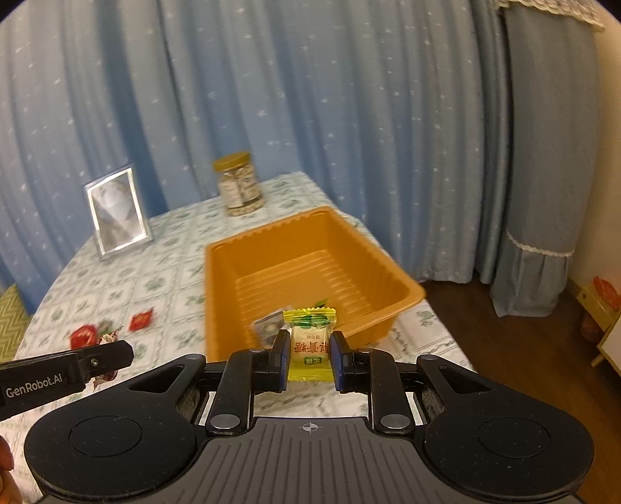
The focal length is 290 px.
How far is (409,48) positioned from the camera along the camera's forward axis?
787 millimetres

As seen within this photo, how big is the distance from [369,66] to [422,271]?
1.02 meters

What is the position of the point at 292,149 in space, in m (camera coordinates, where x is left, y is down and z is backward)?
(0.053, -0.380, -0.879)

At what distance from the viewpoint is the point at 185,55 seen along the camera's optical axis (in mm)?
644

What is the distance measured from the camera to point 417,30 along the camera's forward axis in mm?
749

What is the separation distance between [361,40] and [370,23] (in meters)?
0.07

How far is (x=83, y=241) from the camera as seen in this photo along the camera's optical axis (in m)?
0.87

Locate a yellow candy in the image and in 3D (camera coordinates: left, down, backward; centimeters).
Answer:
(309, 341), at (0.0, 3.5, -13.7)

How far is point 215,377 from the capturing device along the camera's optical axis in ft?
0.28

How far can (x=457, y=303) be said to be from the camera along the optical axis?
4.298 feet

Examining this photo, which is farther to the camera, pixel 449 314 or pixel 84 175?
pixel 449 314

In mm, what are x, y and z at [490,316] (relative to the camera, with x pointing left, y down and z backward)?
(-871, 229, -1194)

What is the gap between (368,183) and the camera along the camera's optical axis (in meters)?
1.05

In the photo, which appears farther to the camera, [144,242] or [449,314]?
[449,314]

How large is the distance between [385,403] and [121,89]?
42.86 inches

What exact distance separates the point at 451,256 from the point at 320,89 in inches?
38.90

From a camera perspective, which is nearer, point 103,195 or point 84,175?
point 103,195

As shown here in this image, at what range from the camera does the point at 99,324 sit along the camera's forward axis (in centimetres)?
43.7
